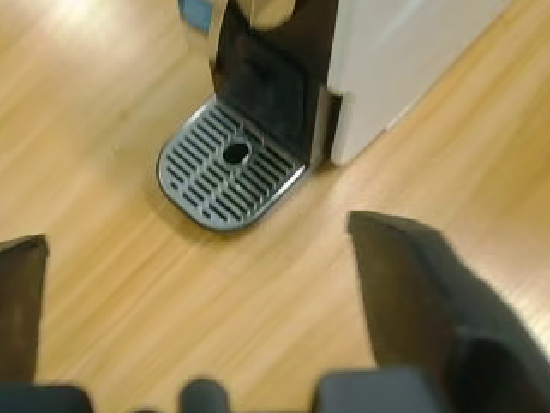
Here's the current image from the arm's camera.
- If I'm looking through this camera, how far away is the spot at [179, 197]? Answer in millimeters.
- ~331 millimeters
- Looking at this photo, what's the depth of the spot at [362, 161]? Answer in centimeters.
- ~36.6 centimeters
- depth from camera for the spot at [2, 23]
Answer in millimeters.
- ~416 millimeters
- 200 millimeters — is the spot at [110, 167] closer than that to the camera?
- no
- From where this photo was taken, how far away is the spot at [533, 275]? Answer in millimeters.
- ~336 millimeters
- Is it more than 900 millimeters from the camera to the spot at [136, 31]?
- no
